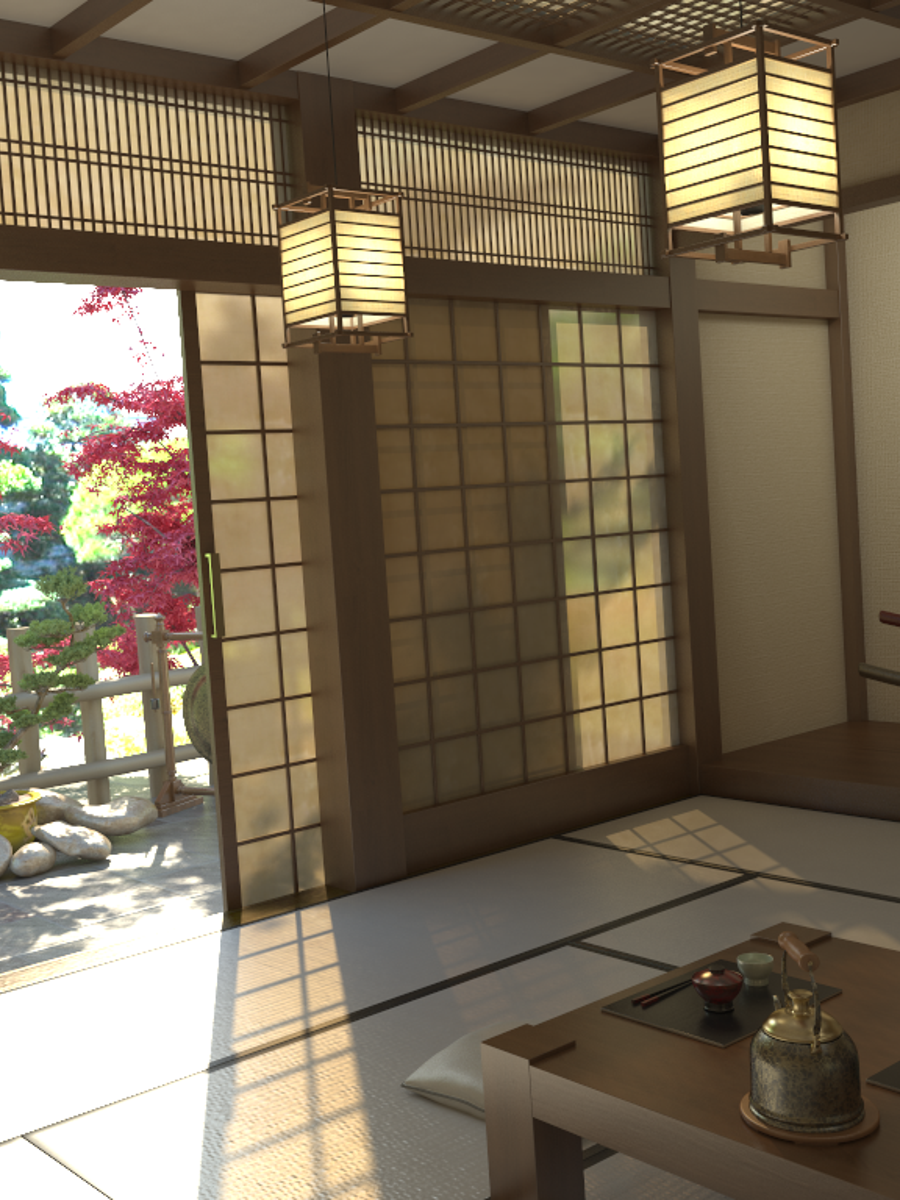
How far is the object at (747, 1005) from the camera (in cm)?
283.4
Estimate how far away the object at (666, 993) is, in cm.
288.4
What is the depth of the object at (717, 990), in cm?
277.9
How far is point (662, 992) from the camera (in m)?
2.894
